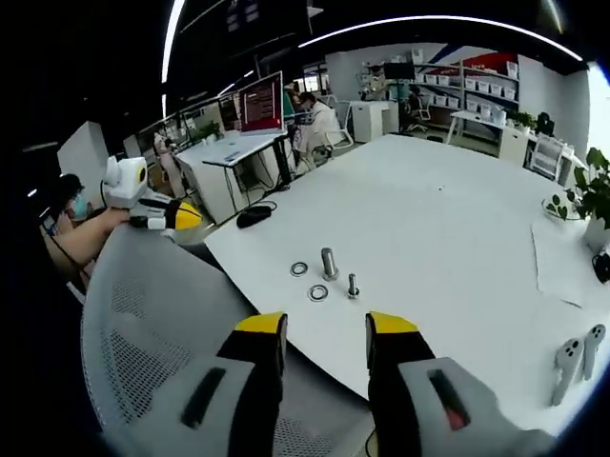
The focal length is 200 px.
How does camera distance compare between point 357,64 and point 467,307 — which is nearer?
point 467,307

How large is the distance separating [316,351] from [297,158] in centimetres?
262.6

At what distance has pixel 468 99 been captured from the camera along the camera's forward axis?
3.162 m

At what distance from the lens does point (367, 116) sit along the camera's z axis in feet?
10.714

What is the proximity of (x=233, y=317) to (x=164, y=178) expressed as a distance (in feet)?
14.381

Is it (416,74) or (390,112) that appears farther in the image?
(416,74)

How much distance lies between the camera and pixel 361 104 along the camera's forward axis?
320.3 cm

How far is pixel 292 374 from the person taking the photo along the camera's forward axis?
0.808 ft

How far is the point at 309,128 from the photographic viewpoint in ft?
7.971

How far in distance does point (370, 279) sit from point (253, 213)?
0.380 metres

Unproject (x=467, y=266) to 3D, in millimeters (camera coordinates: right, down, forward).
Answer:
(299, 80, 322)

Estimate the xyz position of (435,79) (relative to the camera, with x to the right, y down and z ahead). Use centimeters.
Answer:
(305.8, -390.0, 358.8)

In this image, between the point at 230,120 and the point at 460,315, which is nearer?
the point at 460,315

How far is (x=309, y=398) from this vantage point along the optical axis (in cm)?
21.1

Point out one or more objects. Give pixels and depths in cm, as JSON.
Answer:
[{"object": "thick stud", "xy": [329, 263], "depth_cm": 35.0}, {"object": "black mouse", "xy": [253, 216], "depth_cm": 55.8}]

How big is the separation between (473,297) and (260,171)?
276.5 cm

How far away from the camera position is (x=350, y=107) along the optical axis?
11.185 ft

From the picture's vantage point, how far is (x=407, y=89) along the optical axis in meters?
3.204
